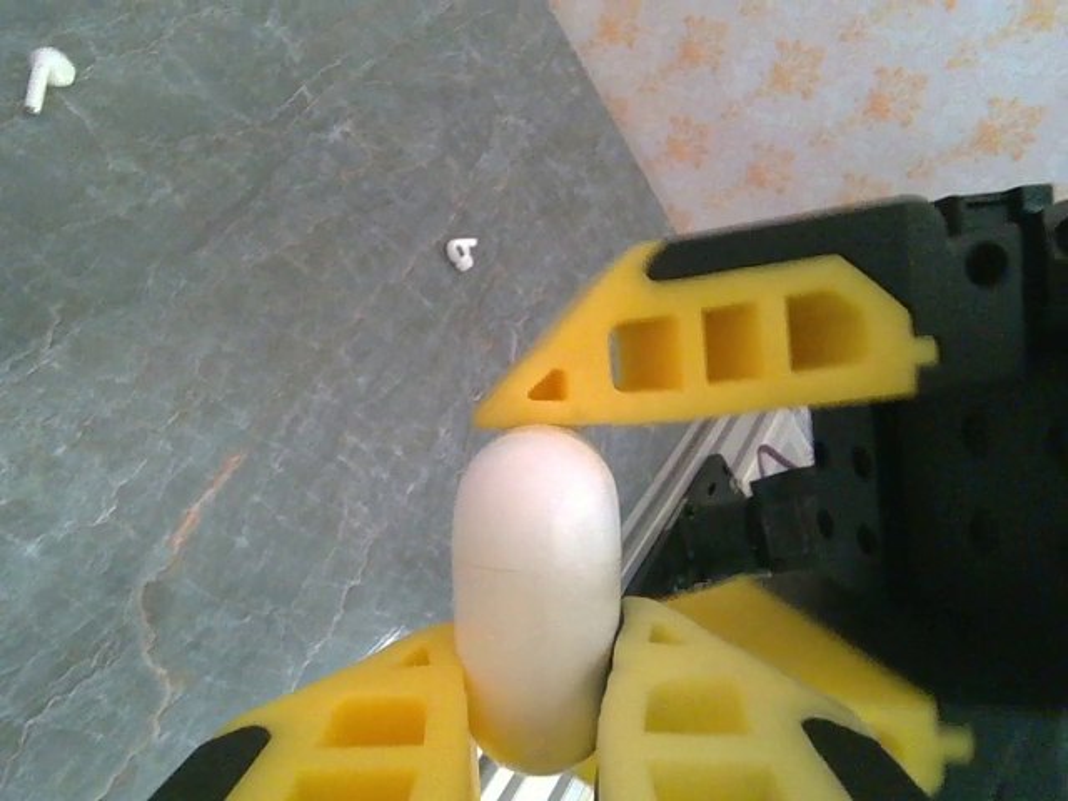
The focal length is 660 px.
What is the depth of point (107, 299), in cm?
29.2
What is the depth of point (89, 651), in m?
0.250
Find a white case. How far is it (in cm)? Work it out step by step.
Location: (538, 534)
Opposite edges: (454, 600), (619, 600)
Size in the image = 619 - 454 = 165 px
True size ≈ 2.0 cm
Depth = focal length · true size / size in the image = 660 · 2.0 / 165 = 8.0 cm
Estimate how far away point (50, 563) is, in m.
0.250
